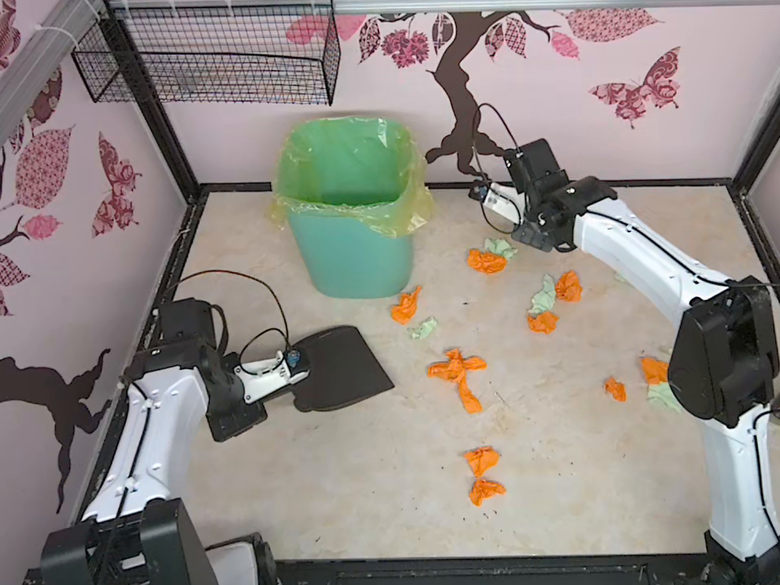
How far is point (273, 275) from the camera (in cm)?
109.6
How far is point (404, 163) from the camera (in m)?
0.913
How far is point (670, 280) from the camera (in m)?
0.586
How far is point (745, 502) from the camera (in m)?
0.621
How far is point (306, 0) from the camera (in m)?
0.922
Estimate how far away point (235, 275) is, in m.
0.737
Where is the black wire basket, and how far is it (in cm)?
(288, 55), 81.9 cm
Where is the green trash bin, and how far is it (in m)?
(352, 191), 1.029 m
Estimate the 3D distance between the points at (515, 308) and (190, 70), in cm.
73.7
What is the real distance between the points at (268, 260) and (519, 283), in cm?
48.0
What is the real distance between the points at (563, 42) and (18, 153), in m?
0.859
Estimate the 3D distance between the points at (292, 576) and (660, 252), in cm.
62.6
